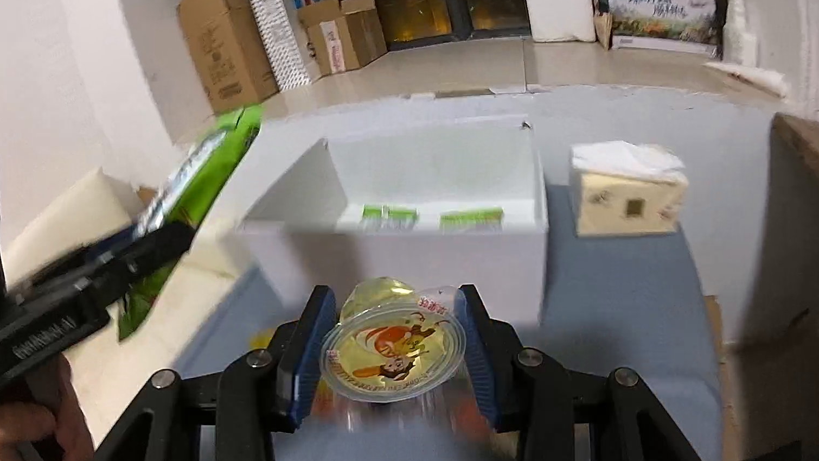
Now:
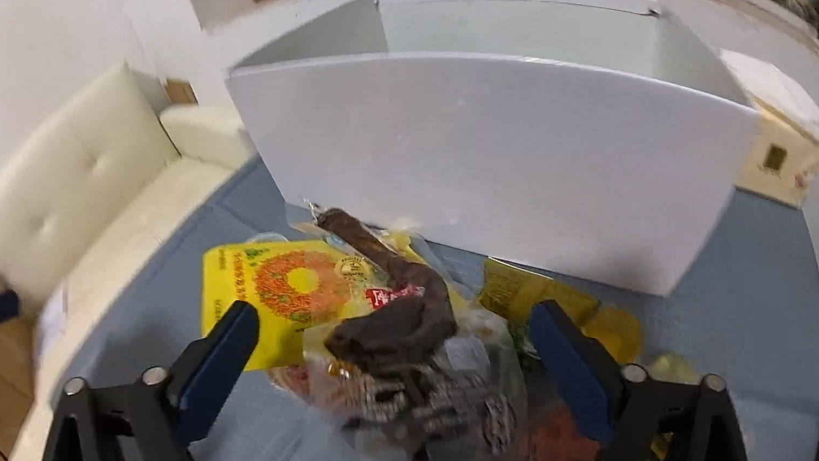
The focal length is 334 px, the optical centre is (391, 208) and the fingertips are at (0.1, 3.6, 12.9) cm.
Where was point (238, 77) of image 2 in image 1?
[242, 235]
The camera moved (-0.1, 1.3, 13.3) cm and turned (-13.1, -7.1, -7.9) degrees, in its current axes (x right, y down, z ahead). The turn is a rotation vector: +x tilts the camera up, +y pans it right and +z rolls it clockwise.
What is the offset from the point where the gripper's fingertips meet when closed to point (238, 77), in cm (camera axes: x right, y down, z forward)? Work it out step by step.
Same point in image 1: (242, 235)
Lens distortion: too large to triangulate
Estimated depth ≈ 17.6 cm
Right of the camera ≈ -9.3 cm
Down from the camera ≈ -7.9 cm
Offset = (right, down, depth) − fingertips = (-9.3, -7.9, 17.6) − (0.1, 3.6, 12.9) = (-9.4, -11.5, 4.7) cm
Would closing now pinch that exact spot? no
